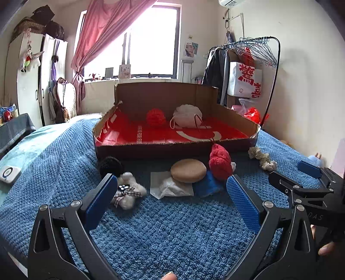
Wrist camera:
Query: Across, is the red pom-pom seen at x=155, y=117 bigger than 0.03 m? (Y/N)
Result: Y
Query: Which is farther away in this picture, the black fuzzy ball seen at x=110, y=166 or the cream knitted scrunchie seen at x=261, y=158?
Result: the cream knitted scrunchie
